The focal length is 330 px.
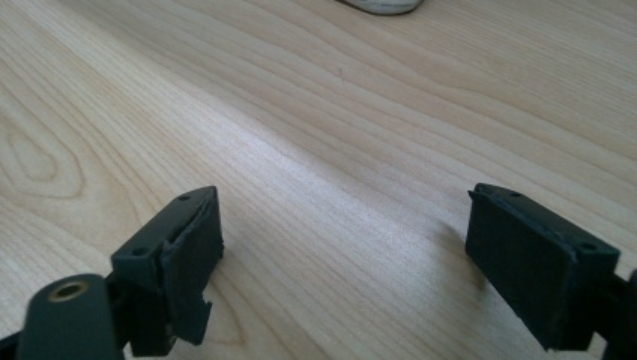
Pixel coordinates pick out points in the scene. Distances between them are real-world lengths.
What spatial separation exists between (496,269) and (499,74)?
100 mm

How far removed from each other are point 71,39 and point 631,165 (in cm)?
24.6

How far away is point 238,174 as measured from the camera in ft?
0.396

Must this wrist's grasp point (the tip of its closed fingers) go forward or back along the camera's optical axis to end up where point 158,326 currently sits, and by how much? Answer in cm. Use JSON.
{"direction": "back", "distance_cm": 5.2}

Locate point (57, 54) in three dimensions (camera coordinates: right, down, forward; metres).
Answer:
(-0.122, -0.059, 0.152)

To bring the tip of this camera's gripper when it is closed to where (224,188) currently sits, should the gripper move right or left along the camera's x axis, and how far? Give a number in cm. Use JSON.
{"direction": "left", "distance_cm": 4.3}

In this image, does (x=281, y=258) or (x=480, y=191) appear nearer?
(x=480, y=191)

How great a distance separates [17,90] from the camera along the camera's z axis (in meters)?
0.142

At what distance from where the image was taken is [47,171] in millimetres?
123

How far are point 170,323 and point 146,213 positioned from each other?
0.208 ft

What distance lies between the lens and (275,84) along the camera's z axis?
0.464 ft

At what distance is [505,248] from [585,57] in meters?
0.126

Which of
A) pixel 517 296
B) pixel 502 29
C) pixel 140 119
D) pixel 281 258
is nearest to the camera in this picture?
pixel 517 296

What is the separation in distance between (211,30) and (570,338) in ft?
0.570

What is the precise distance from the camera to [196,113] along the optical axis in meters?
0.135

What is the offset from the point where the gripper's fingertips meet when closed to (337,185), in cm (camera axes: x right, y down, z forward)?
(-0.2, -0.5, 0.6)

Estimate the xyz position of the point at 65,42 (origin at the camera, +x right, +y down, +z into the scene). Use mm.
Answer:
(-122, -66, 156)

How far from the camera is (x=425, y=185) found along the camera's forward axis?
11.7 cm

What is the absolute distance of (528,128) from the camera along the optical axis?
0.128m

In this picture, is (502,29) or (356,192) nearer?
(356,192)

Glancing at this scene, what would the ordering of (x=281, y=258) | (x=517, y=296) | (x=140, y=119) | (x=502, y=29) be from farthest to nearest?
(x=502, y=29), (x=140, y=119), (x=281, y=258), (x=517, y=296)

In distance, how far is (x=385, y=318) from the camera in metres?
0.097

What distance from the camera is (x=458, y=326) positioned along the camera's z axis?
0.312 feet

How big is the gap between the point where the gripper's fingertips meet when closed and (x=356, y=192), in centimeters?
0.7

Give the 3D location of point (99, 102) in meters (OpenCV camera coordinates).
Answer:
(-0.093, -0.033, 0.139)

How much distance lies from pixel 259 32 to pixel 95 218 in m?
0.108

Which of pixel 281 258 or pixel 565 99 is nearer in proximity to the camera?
pixel 281 258
